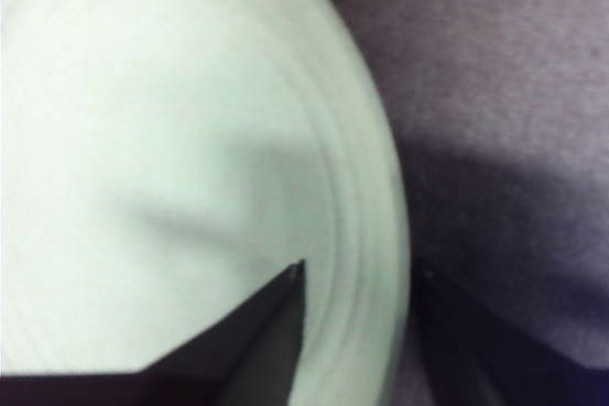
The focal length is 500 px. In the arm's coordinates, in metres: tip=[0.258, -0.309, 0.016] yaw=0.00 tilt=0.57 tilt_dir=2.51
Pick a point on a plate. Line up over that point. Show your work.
Plate: at (196, 140)
Going straight down, the gripper lands at: (360, 275)
Offset right in the image ≈ -0.049 m
Offset up in the image ≈ 0.037 m
Image right, in the arm's axes = (cos(yaw), sin(yaw)) = (cos(0.00), sin(0.00)) = (1.000, 0.000)
Image up, in the arm's axes = (-sin(yaw), cos(yaw)) = (0.000, 1.000)
Move = offset right × image right + offset up × image up = -0.049 × (1.000, 0.000) + 0.037 × (0.000, 1.000) = (-0.049, 0.037) m
New position = tip + move = (0.258, -0.309) + (-0.049, 0.037) = (0.209, -0.272) m
Distance to move = √((-0.049)² + 0.037²) = 0.061 m
Already lined up (within 0.02 m)? 0.061 ≥ 0.02, so no
